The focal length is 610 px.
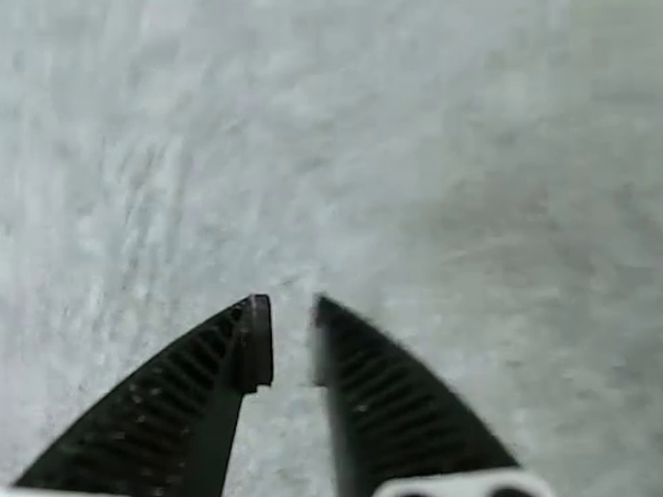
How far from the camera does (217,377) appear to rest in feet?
0.346

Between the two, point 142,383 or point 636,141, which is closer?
point 142,383

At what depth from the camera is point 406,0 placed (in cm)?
23.1

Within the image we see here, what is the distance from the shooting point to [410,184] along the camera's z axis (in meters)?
0.235

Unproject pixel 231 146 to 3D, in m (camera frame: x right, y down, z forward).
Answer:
(-0.039, -0.040, 0.234)

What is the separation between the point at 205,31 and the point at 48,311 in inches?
4.94

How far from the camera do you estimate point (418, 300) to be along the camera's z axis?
0.236 metres

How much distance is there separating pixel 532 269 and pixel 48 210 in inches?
7.42

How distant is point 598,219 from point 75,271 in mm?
201

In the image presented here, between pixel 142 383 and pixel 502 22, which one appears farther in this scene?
pixel 502 22

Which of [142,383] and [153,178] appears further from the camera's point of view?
[153,178]

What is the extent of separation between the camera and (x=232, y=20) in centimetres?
23.0

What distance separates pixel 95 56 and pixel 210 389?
0.176m

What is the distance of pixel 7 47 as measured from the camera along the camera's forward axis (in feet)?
0.751

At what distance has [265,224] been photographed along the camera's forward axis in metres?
0.236

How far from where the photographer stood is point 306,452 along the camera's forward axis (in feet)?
0.779

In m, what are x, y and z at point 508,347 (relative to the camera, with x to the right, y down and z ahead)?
(0.067, 0.037, 0.238)

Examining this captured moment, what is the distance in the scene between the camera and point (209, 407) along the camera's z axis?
0.325ft

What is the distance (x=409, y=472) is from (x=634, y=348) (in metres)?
0.187

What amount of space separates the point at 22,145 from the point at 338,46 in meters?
0.130

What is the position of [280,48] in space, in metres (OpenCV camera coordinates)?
(-0.020, -0.077, 0.231)
